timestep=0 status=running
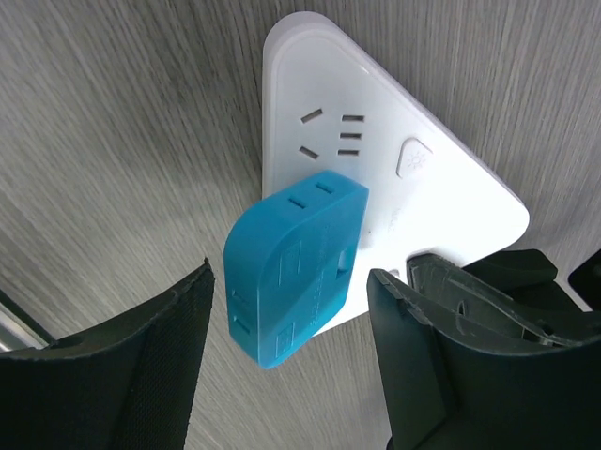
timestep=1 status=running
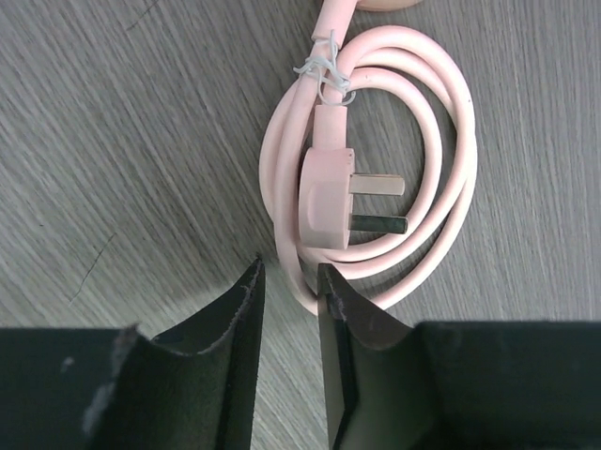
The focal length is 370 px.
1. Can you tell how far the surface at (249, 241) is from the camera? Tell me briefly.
Roughly 149 mm.
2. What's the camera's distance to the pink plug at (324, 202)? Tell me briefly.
Roughly 128 mm from the viewpoint.
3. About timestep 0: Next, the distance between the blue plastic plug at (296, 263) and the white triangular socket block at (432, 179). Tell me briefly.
Close to 64 mm.
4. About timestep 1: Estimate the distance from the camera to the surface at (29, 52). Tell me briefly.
About 108 mm.
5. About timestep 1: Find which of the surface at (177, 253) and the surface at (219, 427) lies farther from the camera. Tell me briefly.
The surface at (177, 253), I'd say.
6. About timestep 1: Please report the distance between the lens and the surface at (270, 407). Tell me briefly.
It's roughly 176 mm from the lens.
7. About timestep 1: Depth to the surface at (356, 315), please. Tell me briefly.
Looks like 91 mm.
